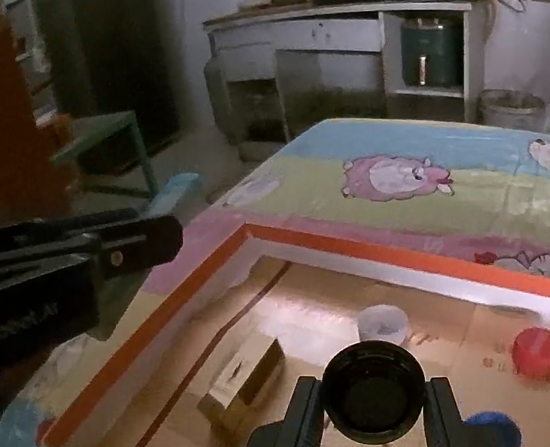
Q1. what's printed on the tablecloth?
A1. It has pink cartoon sheep-like animals on blue, yellow and pink bands.

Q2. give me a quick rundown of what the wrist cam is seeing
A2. A shallow tray with an orange rim sits on a covered table, holding a few small objects, with black gripper parts in the foreground. Behind the table there's a worn pale desk or cabinet against the wall, and a green-framed piece of furniture off to the left.

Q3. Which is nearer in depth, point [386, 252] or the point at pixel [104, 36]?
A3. Point [386, 252]

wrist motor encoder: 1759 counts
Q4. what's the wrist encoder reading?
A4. 1759 counts

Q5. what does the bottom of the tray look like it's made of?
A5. It looks like wood, or a wood-look board.

